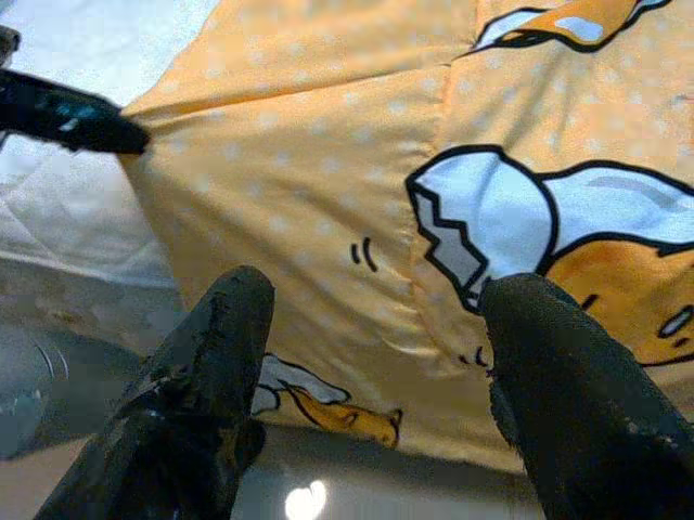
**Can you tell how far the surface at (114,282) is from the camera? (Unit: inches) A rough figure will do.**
16in

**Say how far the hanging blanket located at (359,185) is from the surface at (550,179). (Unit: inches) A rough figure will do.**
5in

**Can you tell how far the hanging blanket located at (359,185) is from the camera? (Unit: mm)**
288mm

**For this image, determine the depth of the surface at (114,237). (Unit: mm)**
380mm

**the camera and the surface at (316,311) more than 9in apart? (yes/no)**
Yes

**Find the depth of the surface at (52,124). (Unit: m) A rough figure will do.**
0.23m

